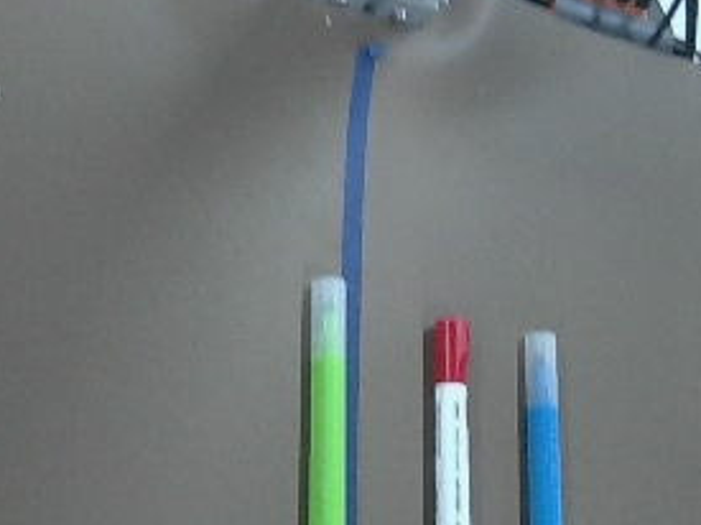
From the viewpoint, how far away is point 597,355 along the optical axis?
596 millimetres

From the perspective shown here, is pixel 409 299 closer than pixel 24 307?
No

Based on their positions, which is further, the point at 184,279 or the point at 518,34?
the point at 518,34

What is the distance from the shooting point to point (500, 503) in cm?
55.0

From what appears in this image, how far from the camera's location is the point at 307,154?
0.556m

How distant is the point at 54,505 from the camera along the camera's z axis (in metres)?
0.467

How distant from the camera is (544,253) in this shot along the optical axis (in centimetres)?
59.8

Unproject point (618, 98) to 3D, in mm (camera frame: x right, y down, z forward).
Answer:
(148, -91, 648)

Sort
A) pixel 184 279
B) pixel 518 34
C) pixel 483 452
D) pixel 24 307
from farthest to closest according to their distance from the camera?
1. pixel 518 34
2. pixel 483 452
3. pixel 184 279
4. pixel 24 307

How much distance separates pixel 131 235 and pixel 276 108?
0.313 feet

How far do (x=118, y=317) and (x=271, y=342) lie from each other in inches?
2.65

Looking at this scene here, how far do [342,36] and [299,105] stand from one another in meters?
0.045

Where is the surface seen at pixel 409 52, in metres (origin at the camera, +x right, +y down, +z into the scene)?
(0.030, -0.106, 0.593)

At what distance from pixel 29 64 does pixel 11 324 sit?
11.3cm

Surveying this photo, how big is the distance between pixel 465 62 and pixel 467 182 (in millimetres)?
65

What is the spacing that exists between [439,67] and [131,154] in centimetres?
16.9

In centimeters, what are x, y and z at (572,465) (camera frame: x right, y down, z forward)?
(10.8, 9.9, 57.1)

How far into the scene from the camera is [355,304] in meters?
0.546

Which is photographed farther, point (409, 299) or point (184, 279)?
point (409, 299)

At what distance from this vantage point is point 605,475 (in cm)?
57.8

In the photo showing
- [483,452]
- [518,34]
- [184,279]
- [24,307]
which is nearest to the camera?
[24,307]

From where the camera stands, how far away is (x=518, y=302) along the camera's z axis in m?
0.584

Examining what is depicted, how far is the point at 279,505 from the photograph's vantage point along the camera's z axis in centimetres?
50.5
